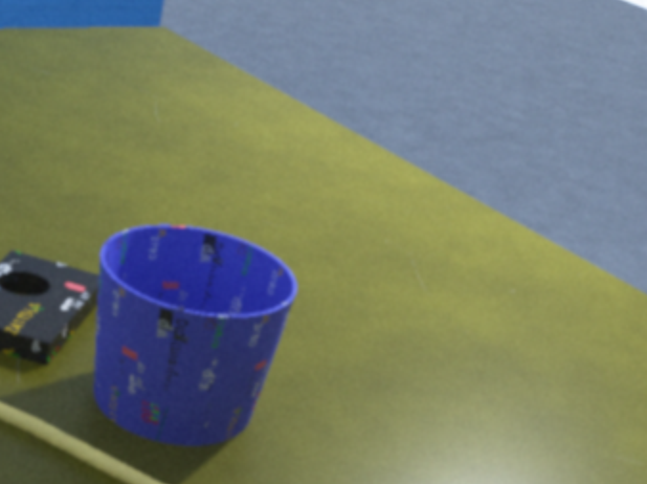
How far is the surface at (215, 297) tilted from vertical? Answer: 6°
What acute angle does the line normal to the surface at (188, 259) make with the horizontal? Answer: 5°
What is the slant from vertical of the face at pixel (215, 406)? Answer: 6°
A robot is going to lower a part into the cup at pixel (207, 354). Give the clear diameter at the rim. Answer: 82 mm
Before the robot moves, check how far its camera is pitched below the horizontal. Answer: 23°
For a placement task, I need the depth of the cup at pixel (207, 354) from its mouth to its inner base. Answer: 64 mm
